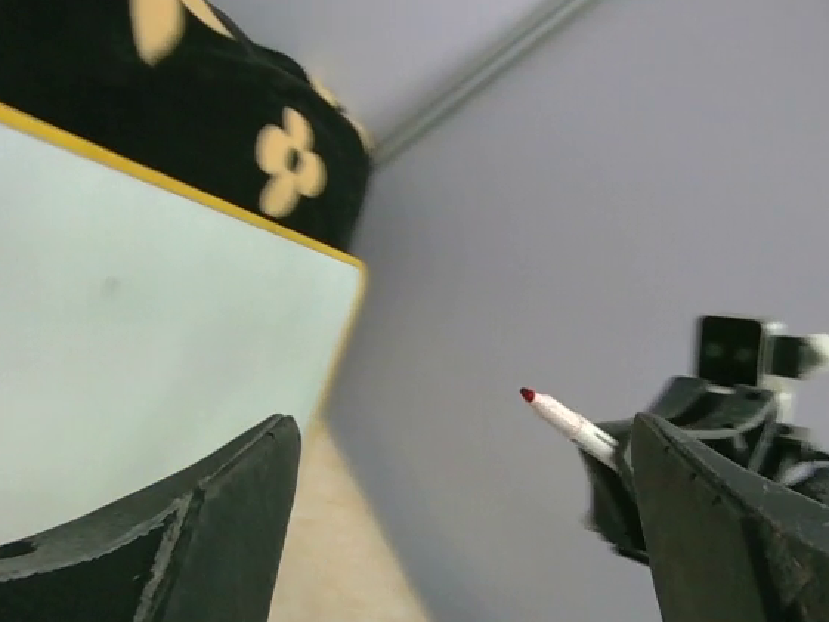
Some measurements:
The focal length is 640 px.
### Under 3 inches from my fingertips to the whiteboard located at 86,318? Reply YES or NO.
NO

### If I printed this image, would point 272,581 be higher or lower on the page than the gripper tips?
lower

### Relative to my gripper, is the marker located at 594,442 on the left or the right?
right

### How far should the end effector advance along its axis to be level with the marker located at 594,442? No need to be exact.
approx. 0.05 meters

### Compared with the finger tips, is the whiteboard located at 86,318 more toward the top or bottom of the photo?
top

